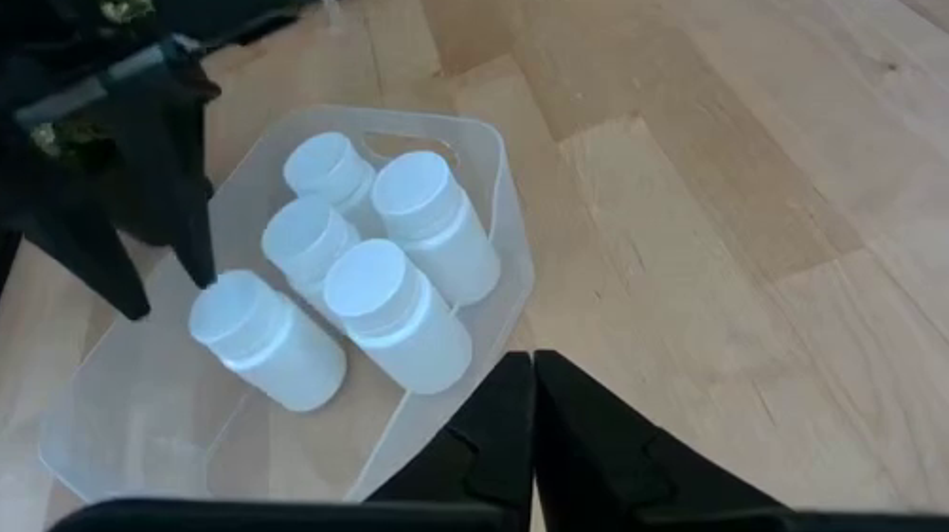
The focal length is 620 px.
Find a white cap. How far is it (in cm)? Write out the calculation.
Location: (311, 235)
Edges: (279, 267), (334, 210)
Size in pixels = √((334 − 279)² + (267 − 210)²) = 79 px
True size ≈ 3.4 cm
Depth = focal length × true size ÷ size in pixels = 620 × 3.4 ÷ 79 = 26.7 cm
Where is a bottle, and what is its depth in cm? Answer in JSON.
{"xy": [421, 201], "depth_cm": 25.2}
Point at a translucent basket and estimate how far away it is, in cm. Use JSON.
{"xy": [160, 428], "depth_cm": 33.0}
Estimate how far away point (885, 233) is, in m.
0.25
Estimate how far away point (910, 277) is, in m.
0.23
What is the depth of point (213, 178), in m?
0.45
